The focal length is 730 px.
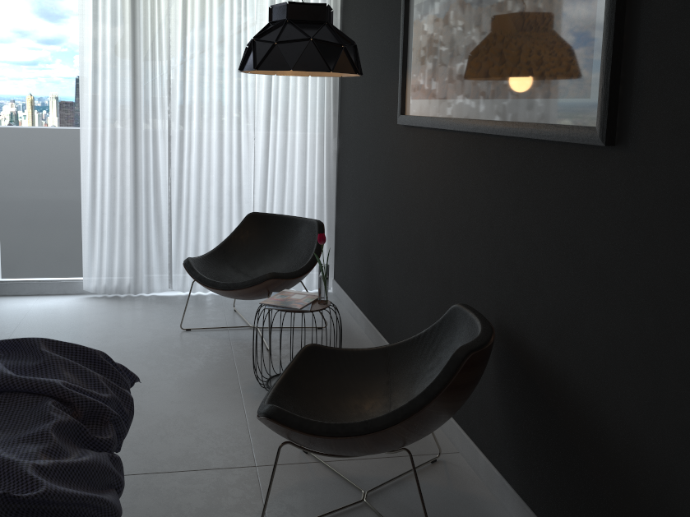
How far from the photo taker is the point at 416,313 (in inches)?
144

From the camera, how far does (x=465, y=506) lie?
2.70m

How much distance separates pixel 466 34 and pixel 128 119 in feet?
9.73

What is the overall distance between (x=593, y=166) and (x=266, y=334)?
285 cm

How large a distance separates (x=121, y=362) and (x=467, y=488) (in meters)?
2.06

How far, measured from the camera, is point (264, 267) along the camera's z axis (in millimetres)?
4763

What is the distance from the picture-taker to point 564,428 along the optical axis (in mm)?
2281

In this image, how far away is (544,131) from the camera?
2267mm

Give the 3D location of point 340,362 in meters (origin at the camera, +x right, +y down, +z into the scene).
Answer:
(-0.02, 0.42, 2.95)

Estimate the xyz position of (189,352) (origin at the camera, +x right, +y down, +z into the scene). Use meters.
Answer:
(-0.89, 0.53, 4.18)

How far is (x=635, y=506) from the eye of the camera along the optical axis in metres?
1.94

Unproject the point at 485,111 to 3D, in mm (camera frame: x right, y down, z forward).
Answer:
(540, -566, 2775)

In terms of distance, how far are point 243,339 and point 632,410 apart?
2840 millimetres

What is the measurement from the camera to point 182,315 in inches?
179

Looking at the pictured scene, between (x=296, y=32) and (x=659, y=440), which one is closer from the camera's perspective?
(x=659, y=440)

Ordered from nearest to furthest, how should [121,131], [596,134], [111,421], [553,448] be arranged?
[596,134], [111,421], [553,448], [121,131]

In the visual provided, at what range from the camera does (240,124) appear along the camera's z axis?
5.18m

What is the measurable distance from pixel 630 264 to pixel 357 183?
303cm

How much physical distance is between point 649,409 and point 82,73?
431 cm

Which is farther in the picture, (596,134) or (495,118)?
(495,118)

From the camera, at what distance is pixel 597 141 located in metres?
1.99

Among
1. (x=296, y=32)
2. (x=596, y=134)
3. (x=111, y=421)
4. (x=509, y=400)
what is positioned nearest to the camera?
(x=596, y=134)

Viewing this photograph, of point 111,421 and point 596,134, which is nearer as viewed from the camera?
point 596,134
